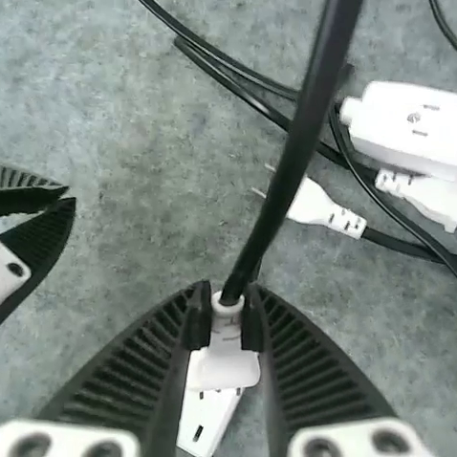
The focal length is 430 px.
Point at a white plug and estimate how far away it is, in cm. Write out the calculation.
Position in the image: (421, 129)
Opposite edges: (400, 166), (418, 86)
Apparent span = sqrt((418 - 400)^2 + (166 - 86)^2) = 82 px
Actual span ≈ 3.4 cm
Distance from the camera = focal length * actual span / apparent span = 430 * 3.4 / 82 = 17.8 cm
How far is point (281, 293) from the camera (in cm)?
20.1
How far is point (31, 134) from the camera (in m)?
0.231
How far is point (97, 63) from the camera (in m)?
0.232
